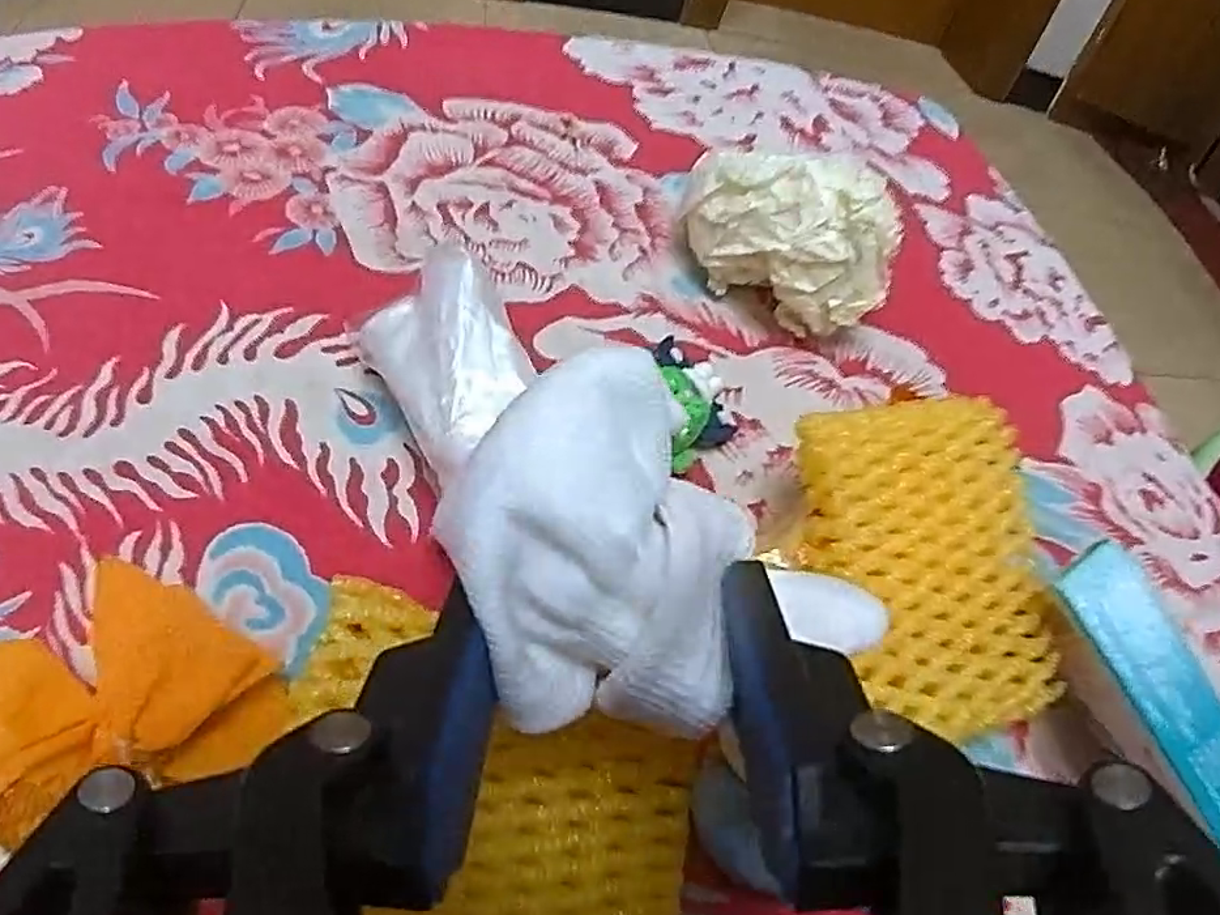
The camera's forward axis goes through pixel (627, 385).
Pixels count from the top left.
Input: Tell me the x, y and z of the white tissue wad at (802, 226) as seen from the camera, in inches, with x right, y down, z forward.
Output: (2.0, -1.7, 8.7)
